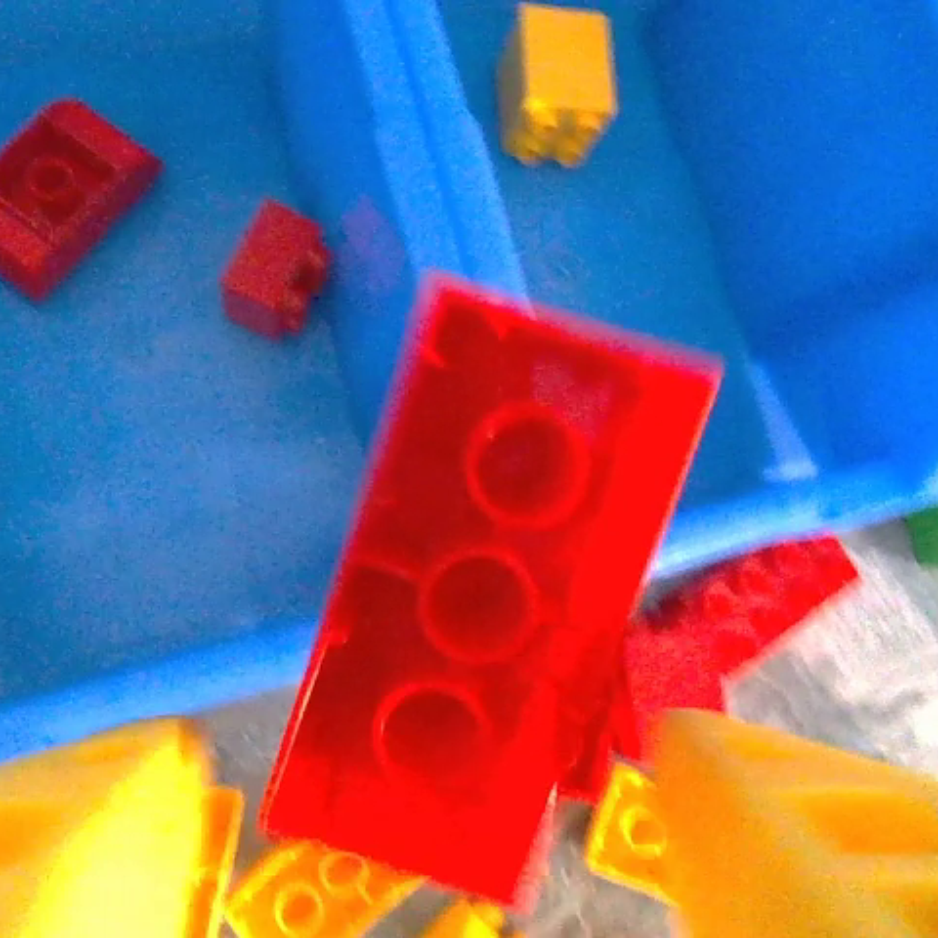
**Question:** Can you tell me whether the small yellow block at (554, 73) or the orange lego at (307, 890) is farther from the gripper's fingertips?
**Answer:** the small yellow block

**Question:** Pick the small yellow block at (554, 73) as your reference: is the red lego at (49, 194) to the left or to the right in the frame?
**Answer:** left

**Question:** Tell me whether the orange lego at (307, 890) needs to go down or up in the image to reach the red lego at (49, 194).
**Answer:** up

